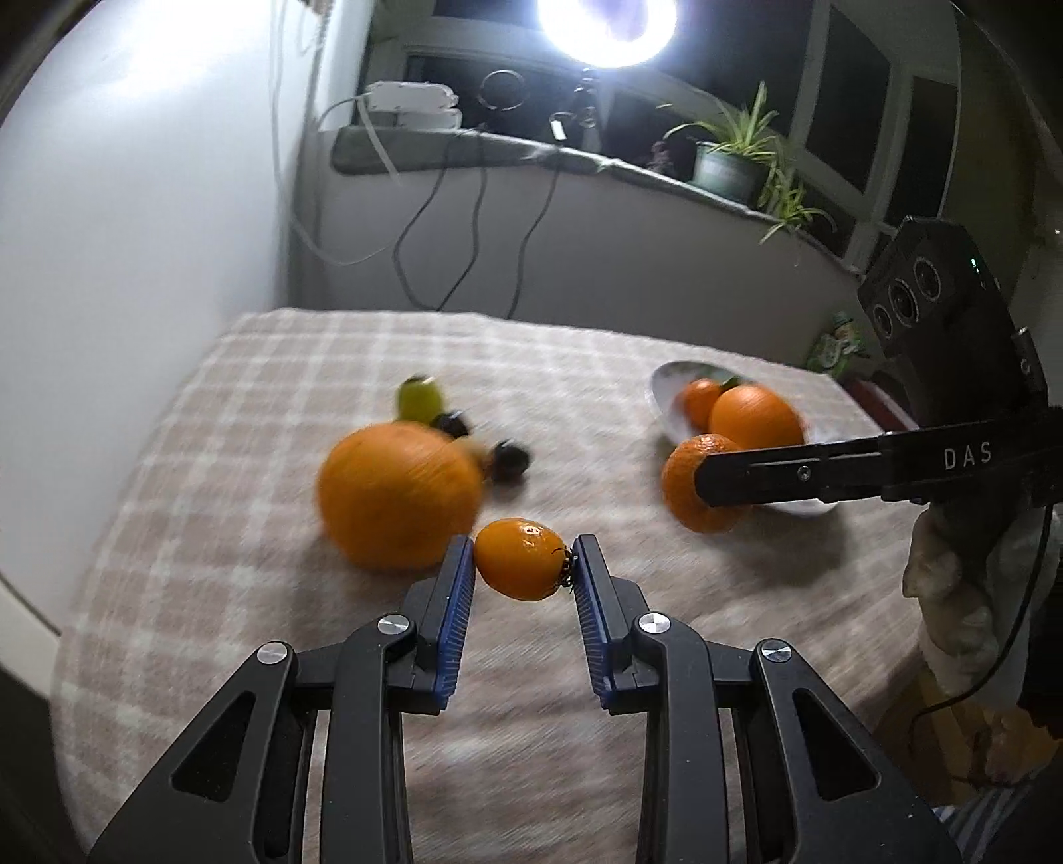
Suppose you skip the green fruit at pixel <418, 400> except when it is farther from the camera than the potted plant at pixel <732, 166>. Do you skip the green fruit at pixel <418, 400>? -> Yes.
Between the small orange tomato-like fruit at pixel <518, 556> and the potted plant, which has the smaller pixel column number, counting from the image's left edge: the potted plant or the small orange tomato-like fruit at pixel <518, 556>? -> The small orange tomato-like fruit.
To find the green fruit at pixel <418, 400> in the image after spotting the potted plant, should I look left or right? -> Left.
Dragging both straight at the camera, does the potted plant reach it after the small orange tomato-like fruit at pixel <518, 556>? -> Yes.
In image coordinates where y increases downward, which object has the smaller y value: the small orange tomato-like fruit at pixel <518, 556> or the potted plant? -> The potted plant.
